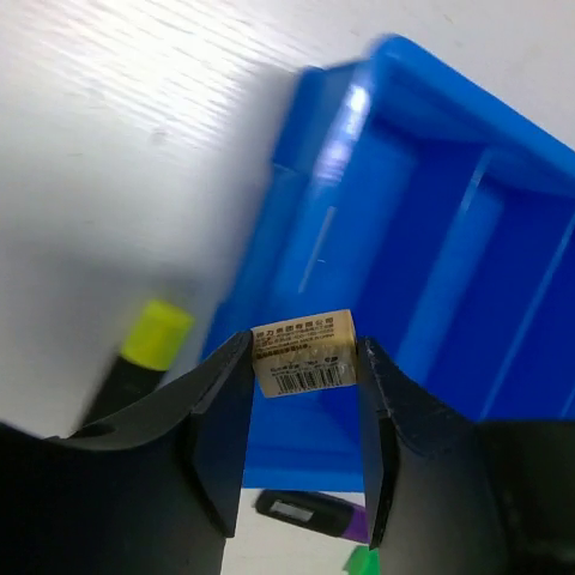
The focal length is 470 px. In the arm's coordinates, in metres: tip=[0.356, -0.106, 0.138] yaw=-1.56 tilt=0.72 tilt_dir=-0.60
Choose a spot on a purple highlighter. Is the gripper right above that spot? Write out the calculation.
Purple highlighter: at (330, 515)
Spot straight below the gripper: (306, 344)
Gap right in the image ≈ 0.069 m
Gap up in the image ≈ -0.196 m
Image right, in the arm's axes = (cos(yaw), sin(yaw)) = (cos(-1.56), sin(-1.56)) = (0.011, -1.000)
Image up, in the arm's axes = (-sin(yaw), cos(yaw)) = (1.000, 0.011)
Move = gap right · image right + gap up · image up = 0.069 · (0.011, -1.000) + (-0.196) · (1.000, 0.011) = (-0.195, -0.071) m
Goal = tip + move = (0.356, -0.106) + (-0.195, -0.071) = (0.161, -0.177) m
Distance to move = √((-0.195)² + (-0.071)²) = 0.208 m
Lined up (within 0.02 m)? 0.208 ≥ 0.02, so no
